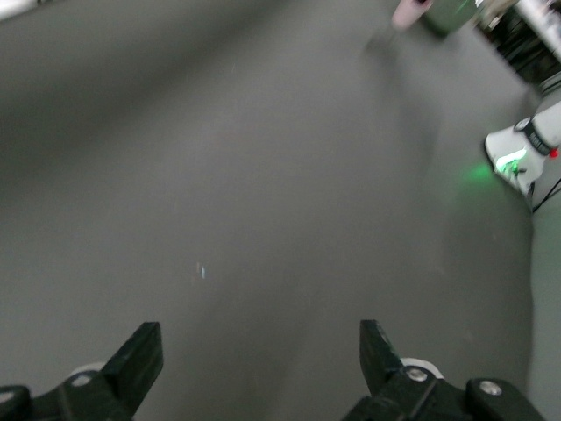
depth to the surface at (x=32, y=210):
41.1 centimeters
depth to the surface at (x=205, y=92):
60.7 centimeters
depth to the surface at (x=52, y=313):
38.4 centimeters
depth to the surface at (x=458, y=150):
99.4 centimeters
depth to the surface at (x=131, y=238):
45.7 centimeters
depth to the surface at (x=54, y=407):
10.0 centimeters
